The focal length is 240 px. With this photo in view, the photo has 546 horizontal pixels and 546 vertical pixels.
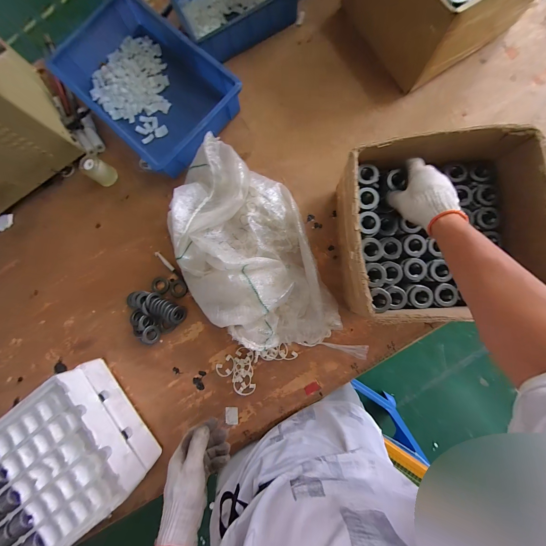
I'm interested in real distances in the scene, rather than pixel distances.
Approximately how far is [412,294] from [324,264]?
0.200 metres

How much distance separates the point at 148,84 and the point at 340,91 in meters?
0.520

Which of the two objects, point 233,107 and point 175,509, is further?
point 233,107

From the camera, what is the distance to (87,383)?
0.543 metres

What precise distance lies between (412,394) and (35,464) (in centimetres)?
144.9

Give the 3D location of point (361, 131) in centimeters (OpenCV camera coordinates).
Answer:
(22.0, -35.4, 58.7)

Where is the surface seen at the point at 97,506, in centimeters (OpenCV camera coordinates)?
(-36.8, 49.0, 49.3)

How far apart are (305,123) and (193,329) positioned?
2.001 feet

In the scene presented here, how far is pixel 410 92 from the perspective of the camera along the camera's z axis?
582 mm

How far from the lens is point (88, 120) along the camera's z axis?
0.640 m

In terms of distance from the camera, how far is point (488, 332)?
0.945 ft

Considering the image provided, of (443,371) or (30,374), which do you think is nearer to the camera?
(30,374)

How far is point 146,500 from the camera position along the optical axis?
22.70 inches

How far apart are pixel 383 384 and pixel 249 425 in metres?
0.930

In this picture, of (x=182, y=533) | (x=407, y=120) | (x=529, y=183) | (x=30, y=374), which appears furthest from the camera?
(x=30, y=374)

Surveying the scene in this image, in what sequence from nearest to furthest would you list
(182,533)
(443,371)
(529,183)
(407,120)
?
(182,533) < (529,183) < (407,120) < (443,371)

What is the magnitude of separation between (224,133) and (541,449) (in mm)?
742

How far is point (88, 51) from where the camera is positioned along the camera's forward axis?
0.628 meters

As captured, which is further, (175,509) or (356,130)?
(356,130)

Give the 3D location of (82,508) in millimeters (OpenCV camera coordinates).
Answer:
(-402, 499, 498)

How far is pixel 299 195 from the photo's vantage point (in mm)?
603

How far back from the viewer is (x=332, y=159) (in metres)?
0.599

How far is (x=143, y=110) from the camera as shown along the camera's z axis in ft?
2.106
